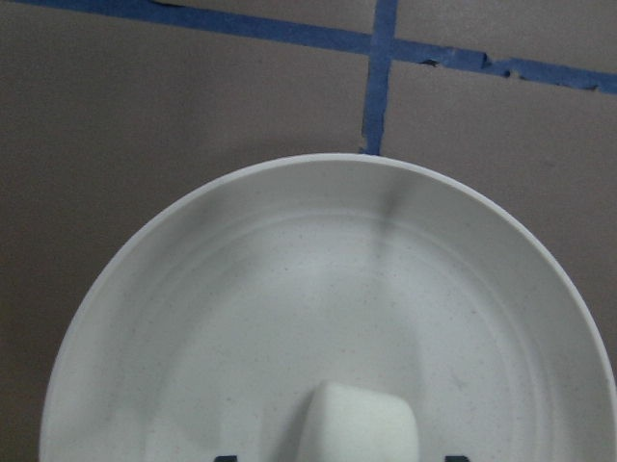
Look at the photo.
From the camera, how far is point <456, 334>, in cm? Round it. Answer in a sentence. In this image, the depth of point <456, 334> is roughly 18 centimeters.
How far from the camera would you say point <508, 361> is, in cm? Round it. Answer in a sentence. The estimated depth of point <508, 361> from the camera is 18 centimeters.
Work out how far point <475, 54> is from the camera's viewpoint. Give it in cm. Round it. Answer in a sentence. The camera sees point <475, 54> at a depth of 20 centimeters.
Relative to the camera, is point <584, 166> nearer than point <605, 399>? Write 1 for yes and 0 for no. 0
